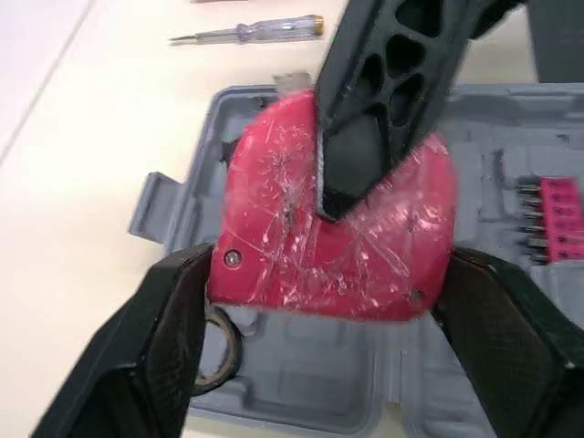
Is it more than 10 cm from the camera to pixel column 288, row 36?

Yes

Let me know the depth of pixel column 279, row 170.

~8.7 cm

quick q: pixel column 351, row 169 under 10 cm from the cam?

Yes

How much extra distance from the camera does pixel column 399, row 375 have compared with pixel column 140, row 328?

~9.3 cm

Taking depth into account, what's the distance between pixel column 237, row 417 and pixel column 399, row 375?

~7.4 cm

